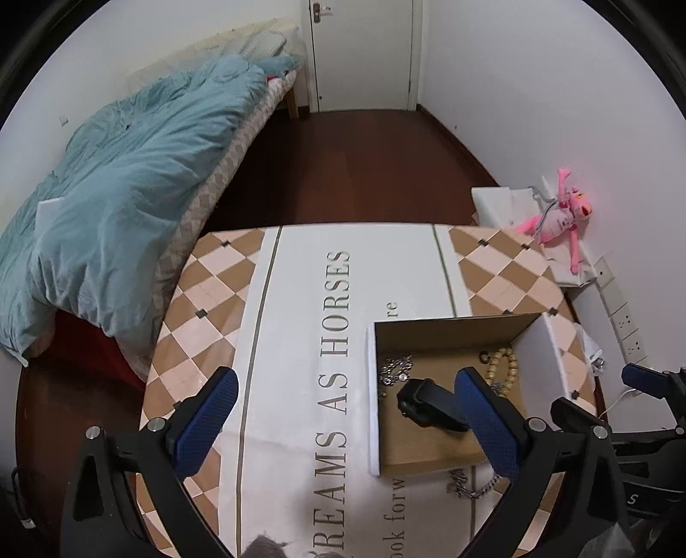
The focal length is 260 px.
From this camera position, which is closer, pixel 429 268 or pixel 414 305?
pixel 414 305

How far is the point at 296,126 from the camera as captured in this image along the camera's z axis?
173.4 centimetres

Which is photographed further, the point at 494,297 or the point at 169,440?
the point at 494,297

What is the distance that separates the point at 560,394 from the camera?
165 mm

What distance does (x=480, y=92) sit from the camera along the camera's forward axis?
965 mm

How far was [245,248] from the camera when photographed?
36.0cm

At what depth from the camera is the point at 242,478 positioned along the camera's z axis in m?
0.194

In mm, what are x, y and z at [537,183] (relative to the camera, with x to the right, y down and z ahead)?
(781, -435, 784)

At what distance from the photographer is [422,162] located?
1340 millimetres

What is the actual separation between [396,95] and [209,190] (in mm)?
2105

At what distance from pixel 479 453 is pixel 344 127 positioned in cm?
202.4

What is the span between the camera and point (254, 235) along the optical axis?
0.376m

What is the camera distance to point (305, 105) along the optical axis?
1.842 meters

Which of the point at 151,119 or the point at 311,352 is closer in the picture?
the point at 311,352

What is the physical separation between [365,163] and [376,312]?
49.99 inches

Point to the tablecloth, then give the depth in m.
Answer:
[300,344], 0.277 m

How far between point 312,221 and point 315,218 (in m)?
0.024

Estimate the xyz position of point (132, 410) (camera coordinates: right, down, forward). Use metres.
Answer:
(-0.718, 0.401, 0.607)
